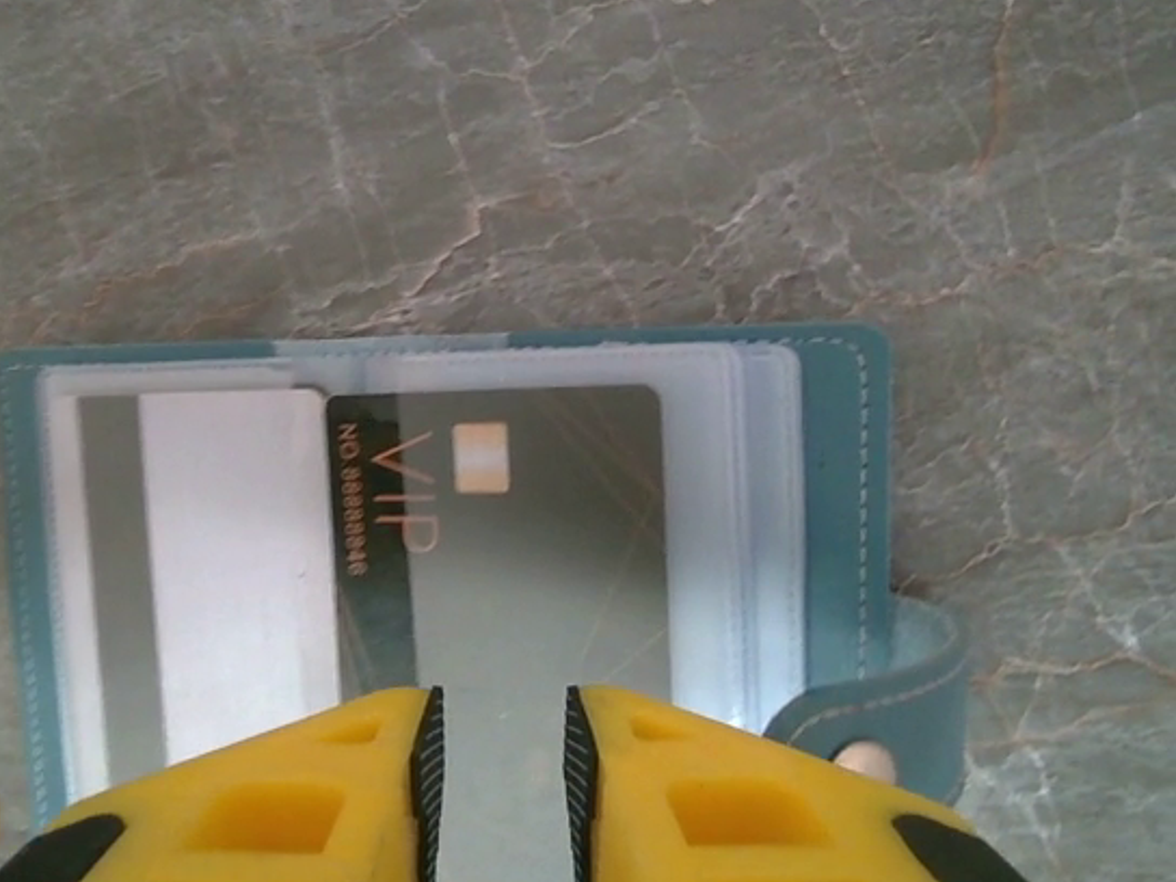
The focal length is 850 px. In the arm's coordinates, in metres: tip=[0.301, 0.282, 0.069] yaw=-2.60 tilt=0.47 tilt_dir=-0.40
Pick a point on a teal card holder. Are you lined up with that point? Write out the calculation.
Teal card holder: at (885, 651)
Spot straight below the gripper: (580, 608)
Gap right in the image: about 0.045 m
Gap up in the image: about -0.004 m
Image right, in the arm's axes = (cos(yaw), sin(yaw)) = (cos(-2.60), sin(-2.60)) = (-0.857, -0.516)
Image up, in the arm's axes = (-sin(yaw), cos(yaw)) = (0.516, -0.857)
Move = gap right * image right + gap up * image up = 0.045 * (-0.857, -0.516) + (-0.004) * (0.516, -0.857) = (-0.041, -0.020) m
New position = tip + move = (0.301, 0.282) + (-0.041, -0.020) = (0.260, 0.262) m
Length of the move = sqrt((-0.041)^2 + (-0.020)^2) = 0.046 m
Lined up (within 0.02 m)? 0.046 >= 0.02, so no
